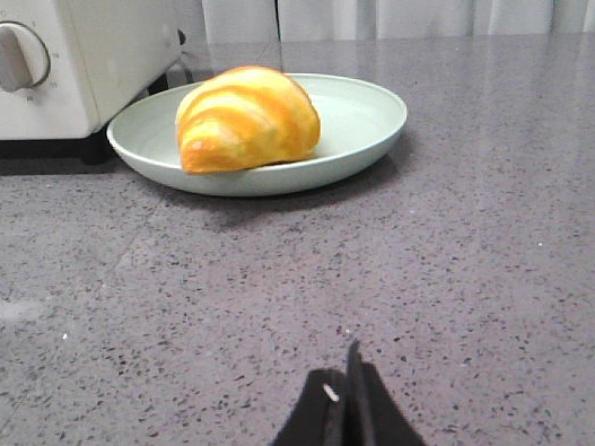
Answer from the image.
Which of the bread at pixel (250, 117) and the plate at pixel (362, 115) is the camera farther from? the plate
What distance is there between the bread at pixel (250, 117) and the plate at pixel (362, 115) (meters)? 0.147 meters
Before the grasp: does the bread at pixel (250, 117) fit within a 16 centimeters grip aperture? yes
